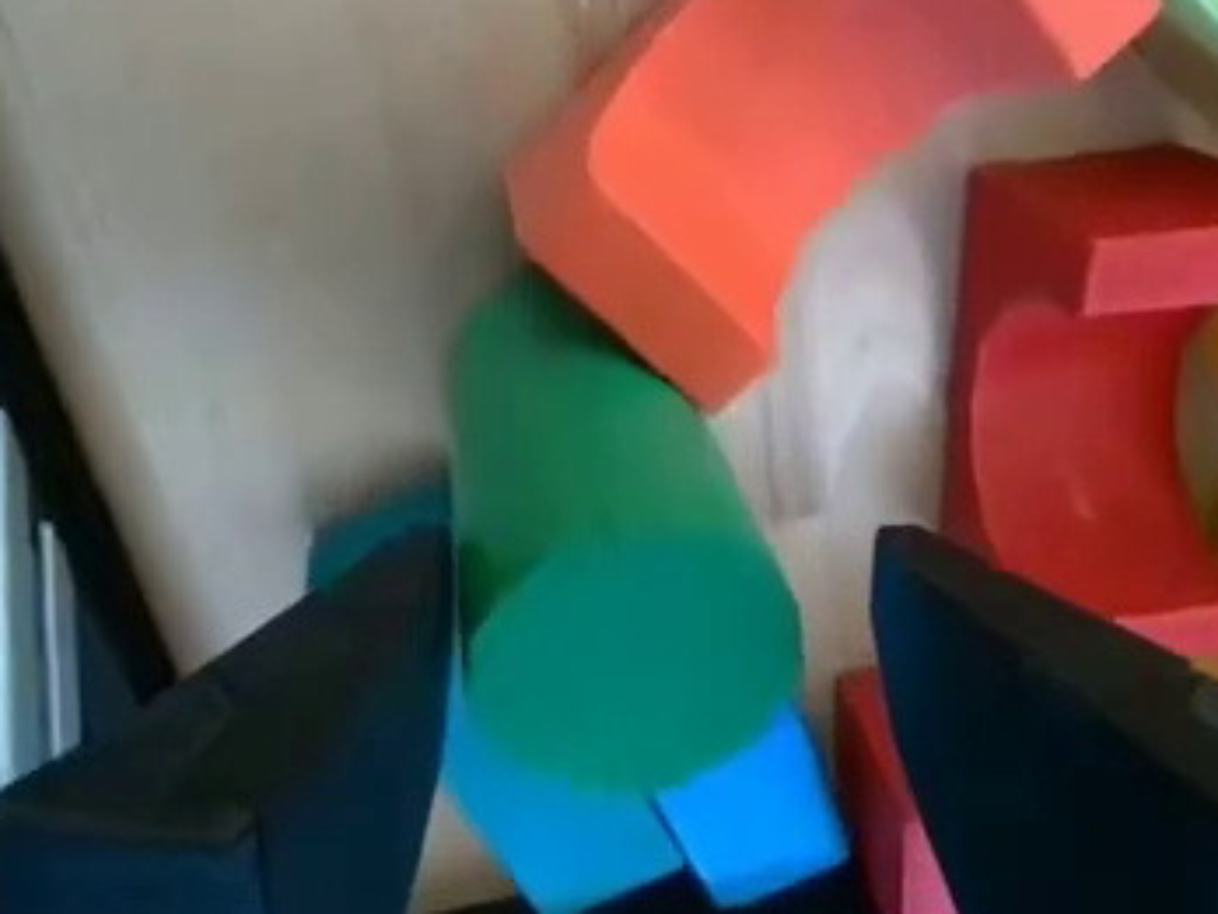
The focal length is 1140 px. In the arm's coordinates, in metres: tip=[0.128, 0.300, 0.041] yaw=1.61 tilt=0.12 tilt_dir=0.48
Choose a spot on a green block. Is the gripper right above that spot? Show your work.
Green block: pixel (628, 604)
Spot straight below the gripper: (679, 579)
Gap right in the picture: about -0.007 m
Gap up in the picture: about 0.009 m (measured in the arm's xy plane; from this camera angle, the point appears below the landing spot)
Picture right, in the arm's axes = (cos(yaw), sin(yaw)) = (cos(1.61), sin(1.61)) = (-0.039, 0.999)
Picture up, in the arm's axes = (-sin(yaw), cos(yaw)) = (-0.999, -0.039)
Move = gap right * picture right + gap up * picture up = -0.007 * (-0.039, 0.999) + 0.009 * (-0.999, -0.039) = (-0.009, -0.007) m
Target = tip + move = (0.128, 0.300) + (-0.009, -0.007) = (0.119, 0.293) m
Length of the move = sqrt((-0.009)^2 + (-0.007)^2) = 0.011 m
Lined up (within 0.02 m)? 0.011 < 0.02, so yes
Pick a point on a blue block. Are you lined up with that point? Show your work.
Blue block: pixel (754, 821)
Spot straight below the gripper: (679, 579)
Gap right in the picture: about 0.018 m
Gap up in the picture: about -0.066 m
Picture right, in the arm's axes = (cos(yaw), sin(yaw)) = (cos(1.61), sin(1.61)) = (-0.039, 0.999)
Picture up, in the arm's axes = (-sin(yaw), cos(yaw)) = (-0.999, -0.039)
Move = gap right * picture right + gap up * picture up = 0.018 * (-0.039, 0.999) + (-0.066) * (-0.999, -0.039) = (0.065, 0.021) m
Target = tip + move = (0.128, 0.300) + (0.065, 0.021) = (0.193, 0.321) m
Length of the move = sqrt(0.065^2 + 0.021^2) = 0.068 m
Lined up (within 0.02 m)? 0.068 >= 0.02, so no
